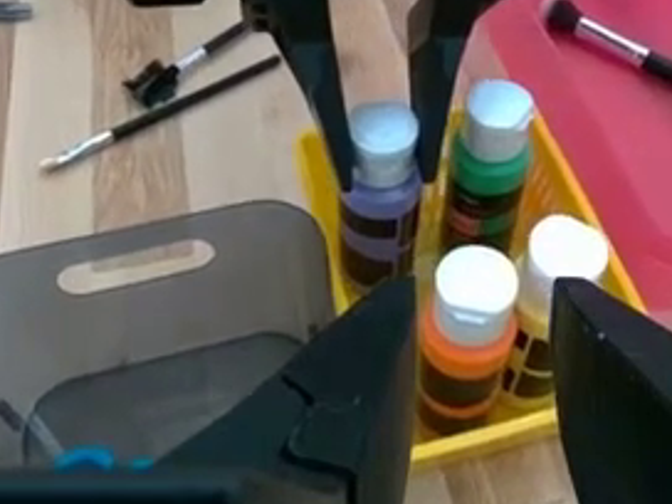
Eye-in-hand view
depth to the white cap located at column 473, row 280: 26 cm
